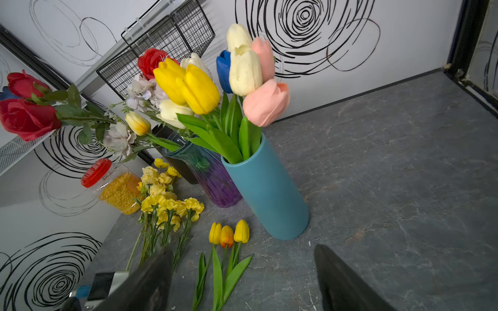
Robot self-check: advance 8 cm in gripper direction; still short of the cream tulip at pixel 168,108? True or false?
true
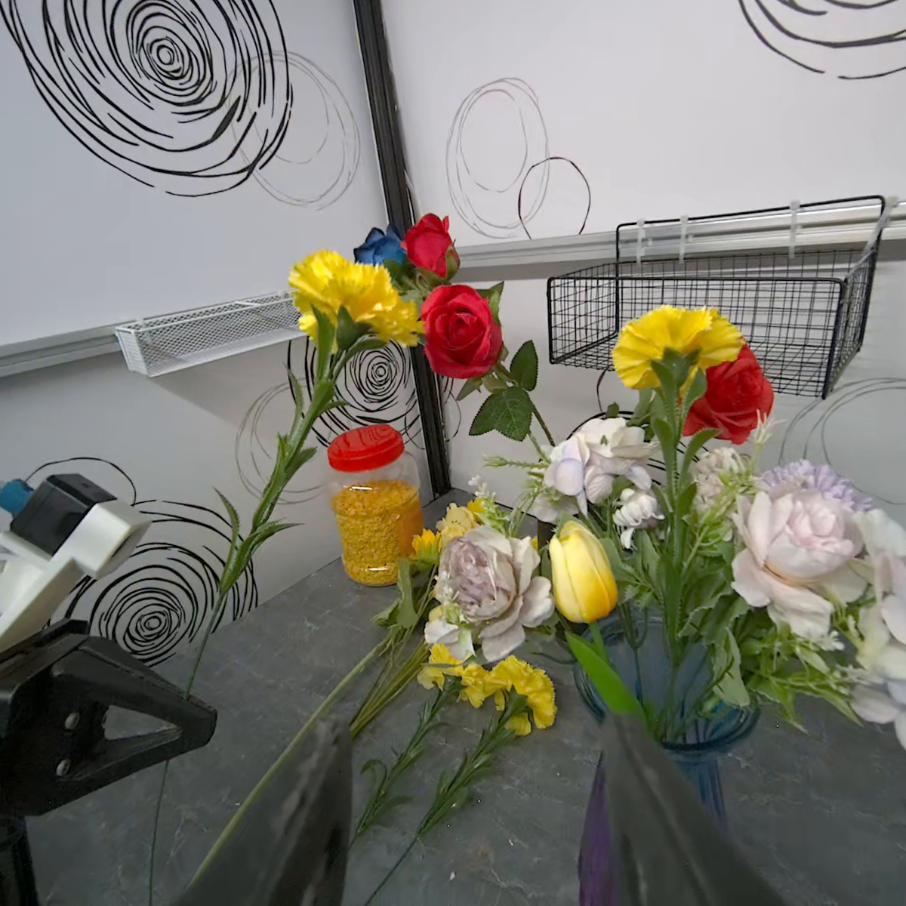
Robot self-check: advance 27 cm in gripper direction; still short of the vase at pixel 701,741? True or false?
false
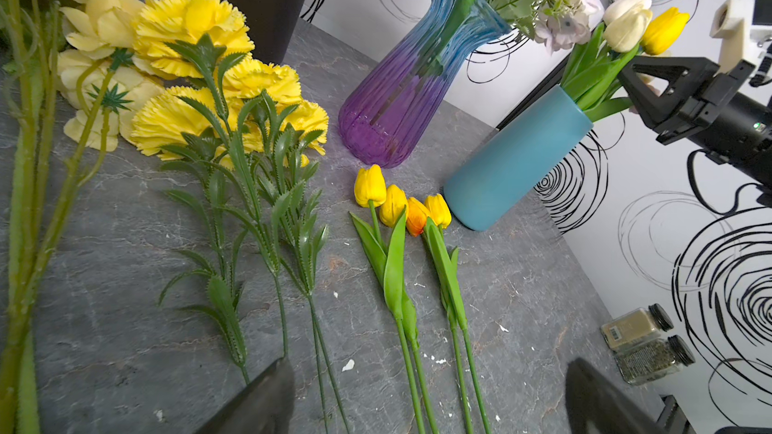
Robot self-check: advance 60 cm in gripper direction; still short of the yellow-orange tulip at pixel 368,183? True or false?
false
